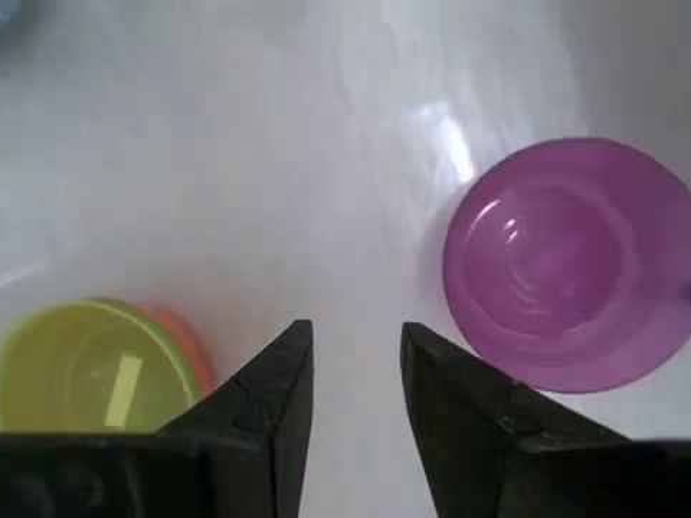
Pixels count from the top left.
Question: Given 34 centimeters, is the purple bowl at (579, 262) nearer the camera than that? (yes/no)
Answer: Yes

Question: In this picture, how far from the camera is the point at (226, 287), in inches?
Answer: 10.9 inches

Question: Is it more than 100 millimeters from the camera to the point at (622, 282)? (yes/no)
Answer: Yes

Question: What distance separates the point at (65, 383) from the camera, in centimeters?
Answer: 24.9 centimeters

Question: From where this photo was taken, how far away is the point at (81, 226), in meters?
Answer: 0.279 meters

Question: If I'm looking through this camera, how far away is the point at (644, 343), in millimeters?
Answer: 245 millimeters

